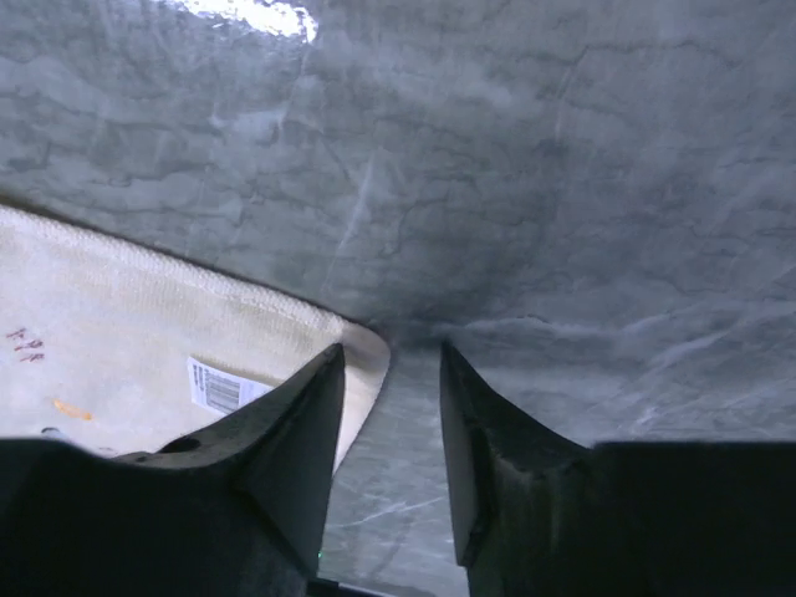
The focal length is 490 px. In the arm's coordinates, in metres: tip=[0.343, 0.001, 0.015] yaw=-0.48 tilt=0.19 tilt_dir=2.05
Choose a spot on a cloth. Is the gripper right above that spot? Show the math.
Cloth: at (106, 317)
Where the gripper would land: (392, 349)
Offset right in the picture: about -0.099 m
Offset up in the picture: about -0.001 m
Picture right, in the arm's axes = (cos(yaw), sin(yaw)) = (cos(-0.48), sin(-0.48)) = (0.887, -0.462)
Picture up, in the arm's axes = (-sin(yaw), cos(yaw)) = (0.462, 0.887)
Move = offset right * picture right + offset up * picture up = -0.099 * (0.887, -0.462) + (-0.001) * (0.462, 0.887) = (-0.088, 0.045) m
Target = tip + move = (0.343, 0.001) + (-0.088, 0.045) = (0.255, 0.046) m
Distance to move = sqrt((-0.088)^2 + 0.045^2) = 0.099 m
Lined up (within 0.02 m)? 0.099 >= 0.02, so no
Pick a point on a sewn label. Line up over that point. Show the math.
Sewn label: at (222, 392)
Where the gripper would land: (392, 349)
Offset right in the picture: about -0.065 m
Offset up in the picture: about -0.033 m
Picture right, in the arm's axes = (cos(yaw), sin(yaw)) = (cos(-0.48), sin(-0.48)) = (0.887, -0.462)
Picture up, in the arm's axes = (-sin(yaw), cos(yaw)) = (0.462, 0.887)
Move = offset right * picture right + offset up * picture up = -0.065 * (0.887, -0.462) + (-0.033) * (0.462, 0.887) = (-0.073, 0.001) m
Target = tip + move = (0.343, 0.001) + (-0.073, 0.001) = (0.270, 0.002) m
Distance to move = sqrt((-0.073)^2 + 0.001^2) = 0.073 m
Already lined up (within 0.02 m)? 0.073 >= 0.02, so no
